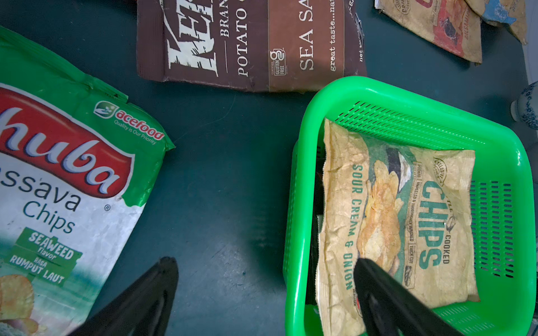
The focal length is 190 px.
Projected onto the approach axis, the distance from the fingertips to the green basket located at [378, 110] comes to 14.6 cm.
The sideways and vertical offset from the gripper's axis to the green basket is 12.3 cm to the right and 4.3 cm up.
